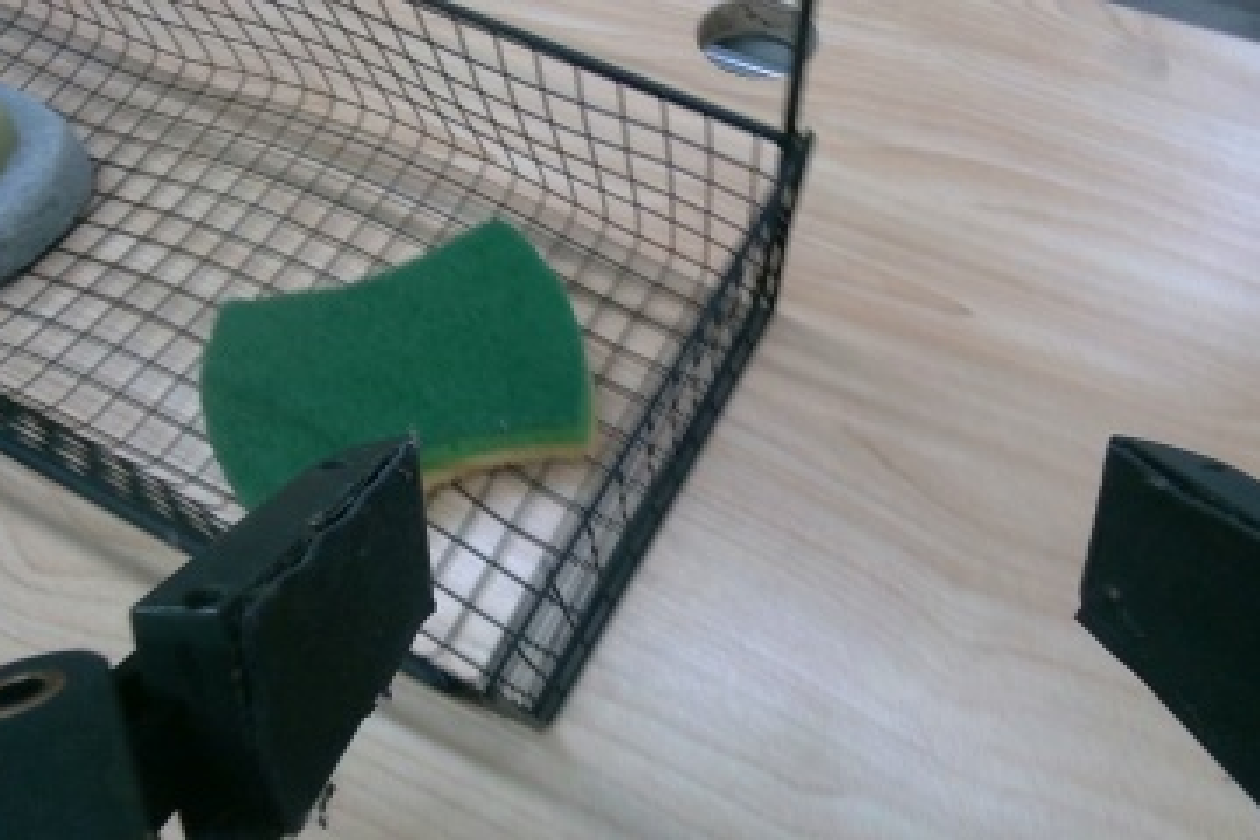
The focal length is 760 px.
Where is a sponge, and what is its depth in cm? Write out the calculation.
Pixel: (432, 351)
Edges: (205, 406), (579, 329)
Span in the image = √((579 - 205)² + (406 - 329)²) = 382 px
True span ≈ 10.4 cm
Distance = focal length · true span / span in the image = 760 · 10.4 / 382 = 20.7 cm
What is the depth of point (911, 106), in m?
0.291
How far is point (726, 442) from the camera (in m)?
0.228
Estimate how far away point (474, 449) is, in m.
0.210
